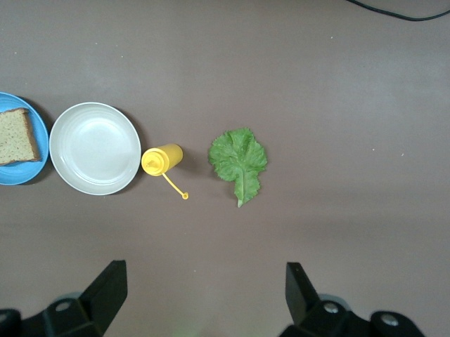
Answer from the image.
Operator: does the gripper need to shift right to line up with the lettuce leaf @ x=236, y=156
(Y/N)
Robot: Y
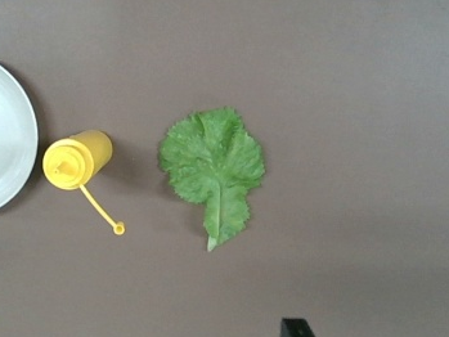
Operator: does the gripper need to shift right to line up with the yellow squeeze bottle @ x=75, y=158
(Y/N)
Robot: N
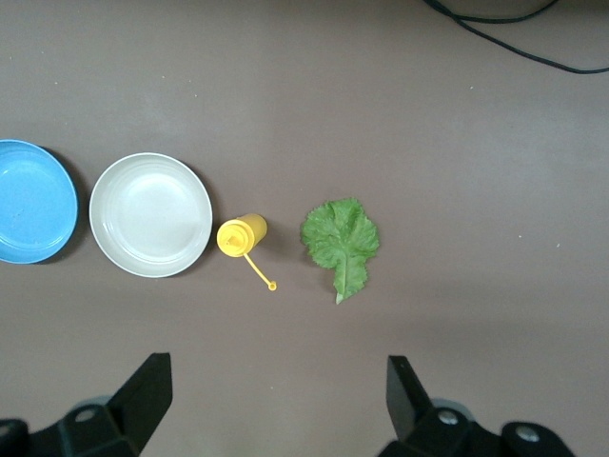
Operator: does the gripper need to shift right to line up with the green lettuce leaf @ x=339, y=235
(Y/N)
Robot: Y
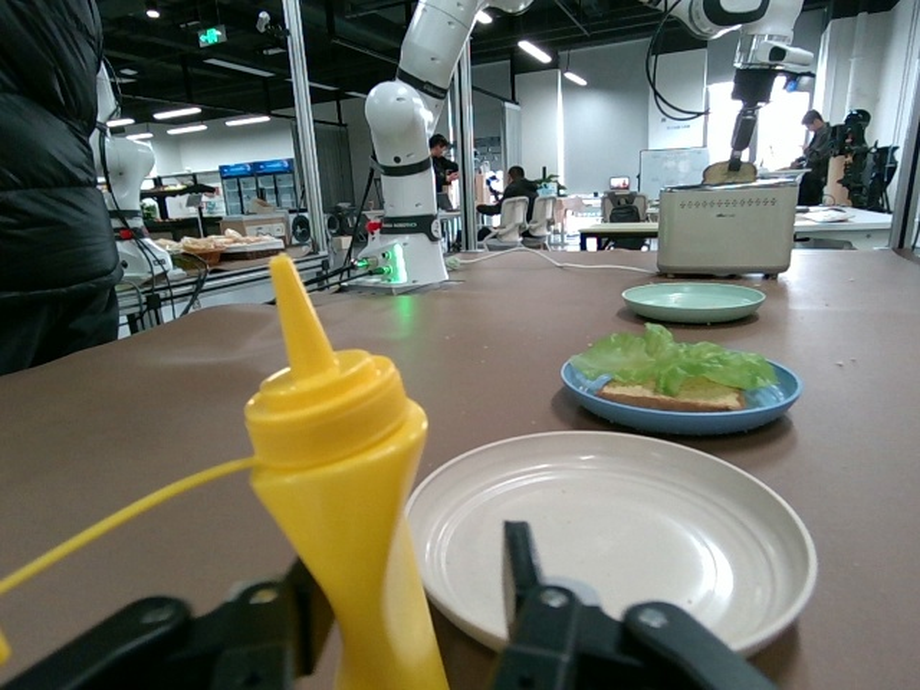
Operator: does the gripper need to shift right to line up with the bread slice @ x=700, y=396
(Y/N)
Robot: Y
